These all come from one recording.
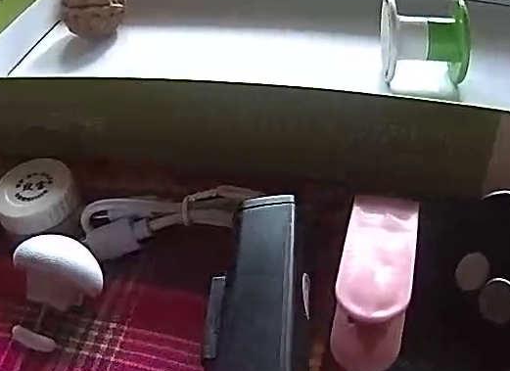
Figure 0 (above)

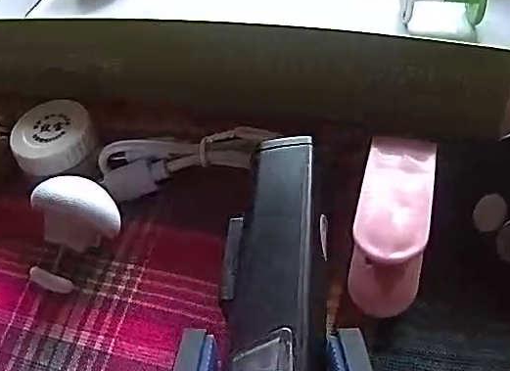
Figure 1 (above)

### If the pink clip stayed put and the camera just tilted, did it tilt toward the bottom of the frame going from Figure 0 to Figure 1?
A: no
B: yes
B

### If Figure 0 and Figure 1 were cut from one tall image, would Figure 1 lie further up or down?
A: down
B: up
A

